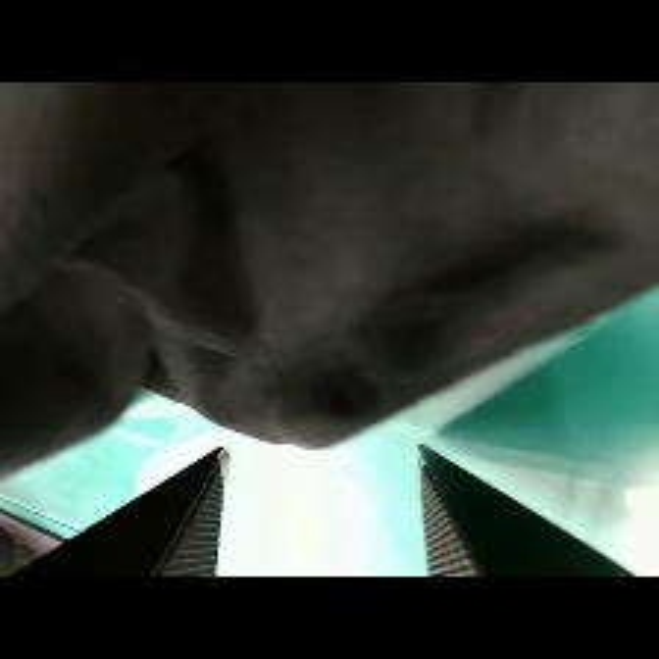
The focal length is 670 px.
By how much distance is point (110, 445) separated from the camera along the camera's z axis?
0.298 meters

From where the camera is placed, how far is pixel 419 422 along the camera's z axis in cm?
16.9

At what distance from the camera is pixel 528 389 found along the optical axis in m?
0.145

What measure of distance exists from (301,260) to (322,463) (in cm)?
8.6

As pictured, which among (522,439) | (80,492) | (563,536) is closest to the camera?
(563,536)

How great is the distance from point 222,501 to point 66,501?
25.2 cm

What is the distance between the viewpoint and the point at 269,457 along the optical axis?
0.755 ft

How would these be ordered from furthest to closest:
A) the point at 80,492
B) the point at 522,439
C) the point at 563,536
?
the point at 80,492
the point at 522,439
the point at 563,536

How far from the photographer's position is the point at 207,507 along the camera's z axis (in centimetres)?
14.5

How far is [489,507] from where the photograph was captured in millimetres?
126

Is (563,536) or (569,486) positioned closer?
(563,536)

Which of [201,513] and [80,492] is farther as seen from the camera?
[80,492]

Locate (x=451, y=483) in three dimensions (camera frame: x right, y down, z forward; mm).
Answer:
(34, 24, 138)

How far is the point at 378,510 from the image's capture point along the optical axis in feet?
0.687

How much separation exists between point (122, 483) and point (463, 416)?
203 mm

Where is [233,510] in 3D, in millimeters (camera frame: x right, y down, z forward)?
(-21, 57, 266)

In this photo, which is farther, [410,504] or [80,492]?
[80,492]

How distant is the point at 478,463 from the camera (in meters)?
0.174

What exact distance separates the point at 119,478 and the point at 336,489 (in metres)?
0.137

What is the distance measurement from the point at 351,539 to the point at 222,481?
8.4cm

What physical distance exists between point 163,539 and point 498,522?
0.059 meters

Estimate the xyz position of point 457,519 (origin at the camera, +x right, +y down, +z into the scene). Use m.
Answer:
(0.033, 0.030, 0.130)

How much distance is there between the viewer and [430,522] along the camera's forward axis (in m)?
0.152
